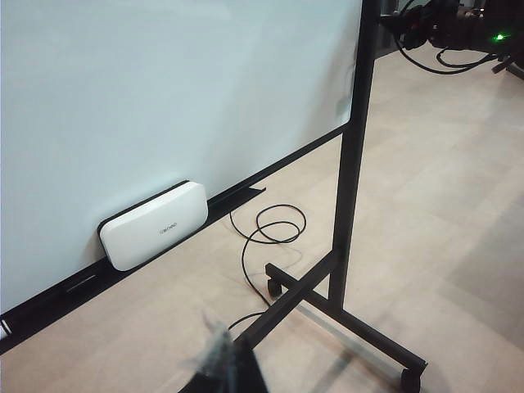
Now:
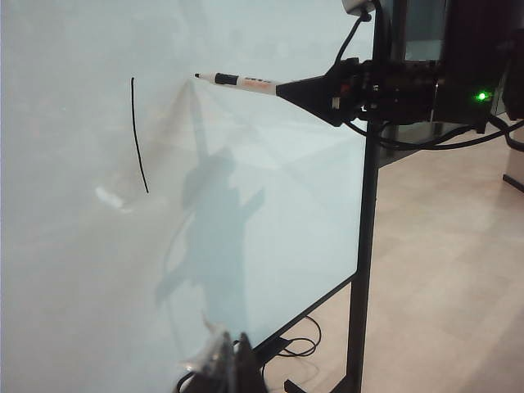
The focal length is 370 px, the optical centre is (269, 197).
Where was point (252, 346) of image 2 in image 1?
[212, 194]
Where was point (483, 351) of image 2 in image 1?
[477, 234]
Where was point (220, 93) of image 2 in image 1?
out of view
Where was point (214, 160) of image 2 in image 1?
out of view
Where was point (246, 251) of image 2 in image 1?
[188, 39]
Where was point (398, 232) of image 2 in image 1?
[391, 123]
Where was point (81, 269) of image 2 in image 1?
out of view
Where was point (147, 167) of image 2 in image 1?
out of view
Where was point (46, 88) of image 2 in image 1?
out of view
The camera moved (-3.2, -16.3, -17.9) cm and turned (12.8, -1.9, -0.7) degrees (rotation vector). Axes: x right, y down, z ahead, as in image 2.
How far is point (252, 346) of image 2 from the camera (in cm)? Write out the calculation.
Same point in image 1: (212, 194)
Lens distortion: small
With the camera's turn undone = (212, 194) rotated by (-12.8, 1.9, 0.7) degrees = (223, 277)
Shift in y = 277 - 346 = -69 px
Pixels from centre = 277 - 197 = 80 px
Depth = (focal length · move down - pixels from centre · move ahead) / shift = (370 · (-16.3) - 80 · (-17.9)) / (-69) = (-6031 - (-1432)) / (-69) = -4599 / (-69) = 66.7 cm
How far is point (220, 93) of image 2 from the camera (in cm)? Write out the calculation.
Same point in image 1: out of view, so can't triangulate
Estimated depth ≈ 49.0 cm
